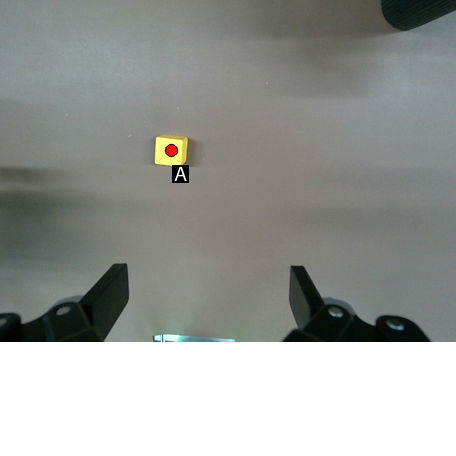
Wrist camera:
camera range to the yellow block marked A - 49.5 cm
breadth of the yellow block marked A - 5.7 cm
